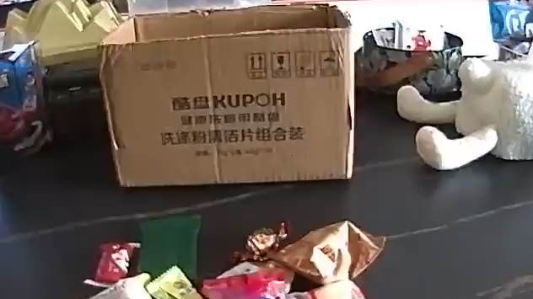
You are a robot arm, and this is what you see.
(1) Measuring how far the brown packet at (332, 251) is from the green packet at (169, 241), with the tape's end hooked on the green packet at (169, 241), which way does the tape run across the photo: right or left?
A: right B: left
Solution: A
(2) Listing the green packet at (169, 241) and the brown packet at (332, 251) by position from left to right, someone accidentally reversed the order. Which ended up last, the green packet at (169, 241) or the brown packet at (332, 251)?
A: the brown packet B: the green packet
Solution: B
